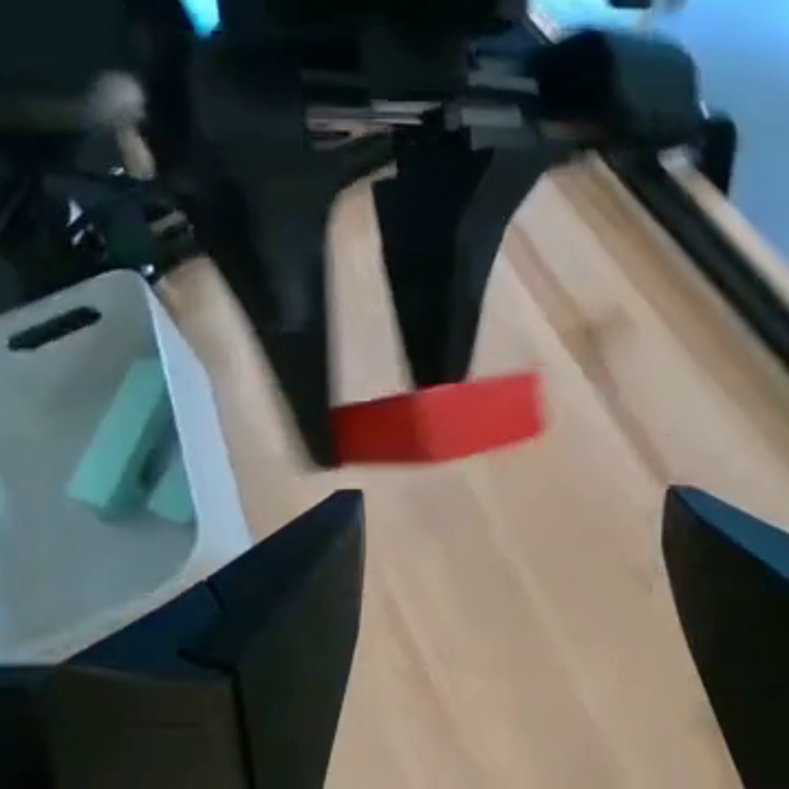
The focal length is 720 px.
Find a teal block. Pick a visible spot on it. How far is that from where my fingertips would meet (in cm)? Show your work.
Where the fingertips would meet: pixel (524, 514), depth ≈ 10.9 cm
Teal block: pixel (135, 426), depth ≈ 42.6 cm
Forward = object depth − fingertip depth = 42.6 − 10.9 = 31.7 cm
Right of the fingertips ≈ -20.1 cm
Down from the fingertips ≈ 0.2 cm
Total distance = √(forward² + right² + down²) = √(31.7² + (-20.1)² + 0.2²) = 37.5 cm
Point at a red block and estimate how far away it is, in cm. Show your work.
Pixel: (437, 424)
Edge pixels: (434, 389), (445, 458)
Span in the image = √((445 − 434)² + (458 − 389)²) = 70 px
Physical span ≈ 1.4 cm
Distance = focal length × physical span ÷ span in the image = 720 × 1.4 ÷ 70 = 14.4 cm
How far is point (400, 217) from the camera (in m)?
0.196
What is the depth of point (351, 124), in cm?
16.9
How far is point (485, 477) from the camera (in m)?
0.399
